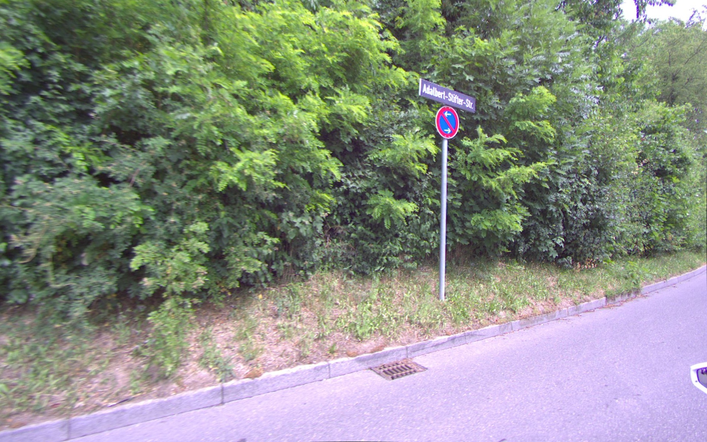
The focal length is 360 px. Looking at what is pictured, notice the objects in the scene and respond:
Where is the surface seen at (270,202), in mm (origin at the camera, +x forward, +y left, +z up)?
(3771, 888, 214)

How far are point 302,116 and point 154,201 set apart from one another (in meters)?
1.52

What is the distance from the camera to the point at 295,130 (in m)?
3.50

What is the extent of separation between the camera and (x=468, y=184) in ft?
19.0

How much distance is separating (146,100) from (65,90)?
28.8 inches

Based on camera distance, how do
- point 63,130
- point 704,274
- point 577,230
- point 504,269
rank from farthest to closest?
point 704,274, point 577,230, point 504,269, point 63,130

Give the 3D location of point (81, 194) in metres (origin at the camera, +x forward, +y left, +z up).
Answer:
(2.66, 2.02, 0.21)

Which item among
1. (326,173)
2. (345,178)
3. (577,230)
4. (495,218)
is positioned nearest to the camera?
(326,173)

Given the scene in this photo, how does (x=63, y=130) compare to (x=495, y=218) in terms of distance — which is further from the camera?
(x=495, y=218)

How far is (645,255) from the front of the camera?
34.5 ft

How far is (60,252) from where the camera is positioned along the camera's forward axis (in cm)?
309

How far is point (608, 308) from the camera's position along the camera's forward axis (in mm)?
6583

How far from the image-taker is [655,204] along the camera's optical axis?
992 cm

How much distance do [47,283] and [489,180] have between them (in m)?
5.30

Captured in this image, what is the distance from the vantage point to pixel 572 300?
6453 millimetres

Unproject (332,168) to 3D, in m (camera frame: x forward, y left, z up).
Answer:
(4.11, 0.27, 0.60)

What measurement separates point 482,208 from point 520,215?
1.21m

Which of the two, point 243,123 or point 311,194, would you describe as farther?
point 311,194

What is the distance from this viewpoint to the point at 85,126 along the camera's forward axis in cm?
308

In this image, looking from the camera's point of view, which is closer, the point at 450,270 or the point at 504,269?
the point at 450,270

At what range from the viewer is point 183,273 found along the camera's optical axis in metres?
3.34

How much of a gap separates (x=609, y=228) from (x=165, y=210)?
8802mm

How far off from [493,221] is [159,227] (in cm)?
461
